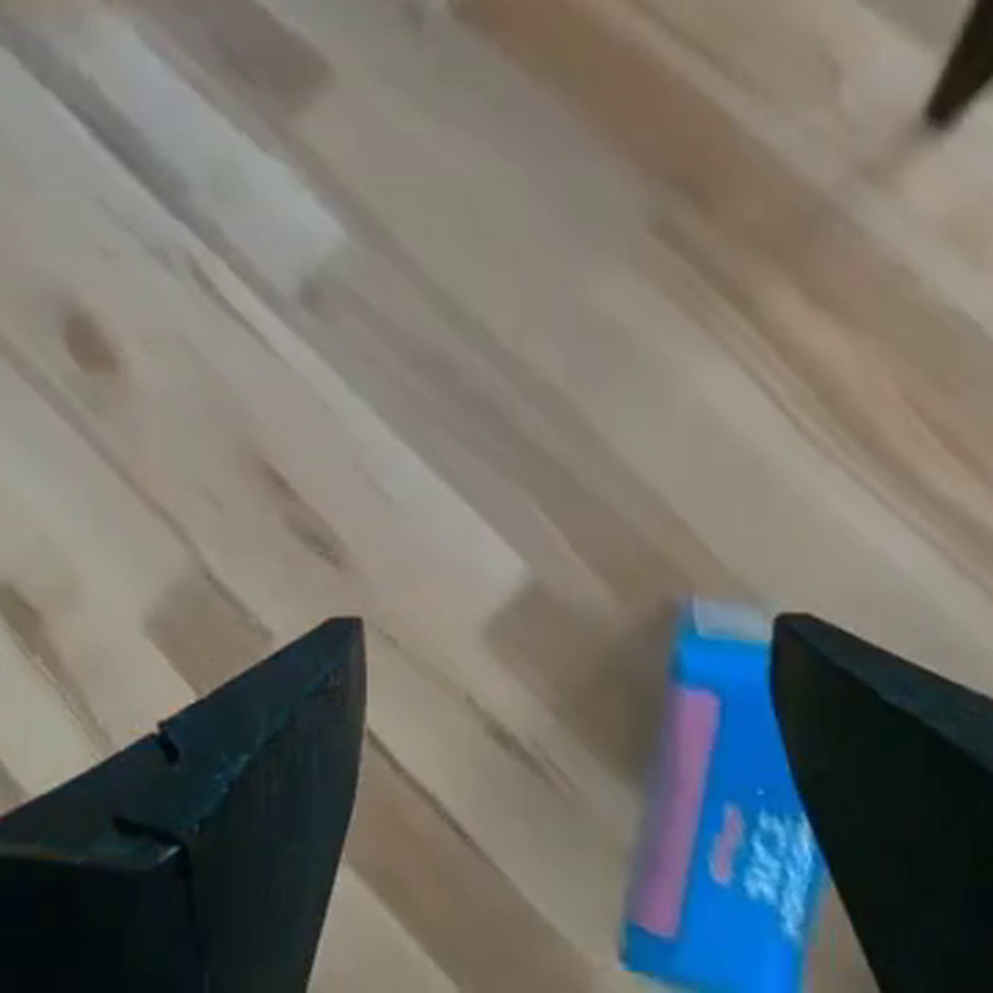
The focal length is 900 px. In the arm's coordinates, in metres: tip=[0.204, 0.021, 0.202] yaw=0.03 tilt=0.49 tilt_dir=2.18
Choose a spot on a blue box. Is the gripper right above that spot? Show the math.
Blue box: pixel (732, 873)
Going straight down, the gripper lands at: (698, 582)
Offset right in the image ~ 0.015 m
Offset up in the image ~ -0.056 m
Image right, in the arm's axes = (cos(yaw), sin(yaw)) = (cos(0.03), sin(0.03)) = (1.000, 0.030)
Image up, in the arm's axes = (-sin(yaw), cos(yaw)) = (-0.030, 1.000)
Move = offset right * image right + offset up * image up = 0.015 * (1.000, 0.030) + (-0.056) * (-0.030, 1.000) = (0.017, -0.056) m
New position = tip + move = (0.204, 0.021) + (0.017, -0.056) = (0.221, -0.035) m
Distance to move = sqrt(0.017**2 + (-0.056)**2) = 0.059 m
Lined up (within 0.02 m)? 0.059 >= 0.02, so no
